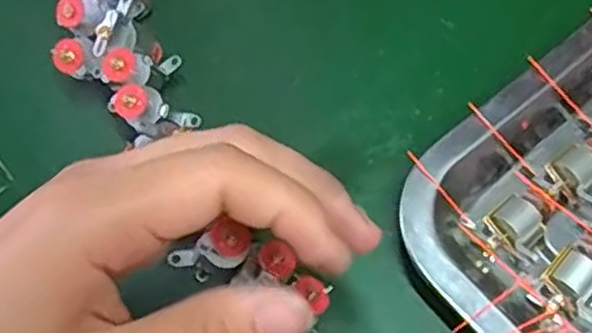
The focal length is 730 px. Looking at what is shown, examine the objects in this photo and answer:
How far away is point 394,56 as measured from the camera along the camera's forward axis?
32.2cm

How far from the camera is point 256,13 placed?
1.091ft

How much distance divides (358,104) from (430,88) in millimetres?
32

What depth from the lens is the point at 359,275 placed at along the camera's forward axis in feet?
0.902

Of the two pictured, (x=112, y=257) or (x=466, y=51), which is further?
(x=466, y=51)

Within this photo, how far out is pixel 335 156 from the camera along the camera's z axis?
30.0cm

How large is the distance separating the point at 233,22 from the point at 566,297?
7.19 inches

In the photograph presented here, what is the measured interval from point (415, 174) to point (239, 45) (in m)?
0.104

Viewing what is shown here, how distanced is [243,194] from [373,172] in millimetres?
122

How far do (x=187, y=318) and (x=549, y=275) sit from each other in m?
0.139

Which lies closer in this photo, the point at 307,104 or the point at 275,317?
the point at 275,317

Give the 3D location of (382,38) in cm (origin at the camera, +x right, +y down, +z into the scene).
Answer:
(3.9, -5.7, 32.7)

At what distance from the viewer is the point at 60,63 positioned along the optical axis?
29.6cm

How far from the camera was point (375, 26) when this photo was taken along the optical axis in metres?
0.330

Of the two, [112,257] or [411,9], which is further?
[411,9]

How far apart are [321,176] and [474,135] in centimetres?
9.9

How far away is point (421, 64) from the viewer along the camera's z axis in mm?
320

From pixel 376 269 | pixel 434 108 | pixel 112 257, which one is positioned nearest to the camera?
pixel 112 257

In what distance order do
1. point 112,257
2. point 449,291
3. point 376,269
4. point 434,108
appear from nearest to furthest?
point 112,257
point 449,291
point 376,269
point 434,108

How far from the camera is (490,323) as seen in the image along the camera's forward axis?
0.246m

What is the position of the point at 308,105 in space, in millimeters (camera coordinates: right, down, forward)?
(6, -26, 313)

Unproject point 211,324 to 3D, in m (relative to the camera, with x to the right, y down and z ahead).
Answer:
(-0.021, 0.039, 0.182)

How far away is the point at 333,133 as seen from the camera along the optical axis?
1.004 feet
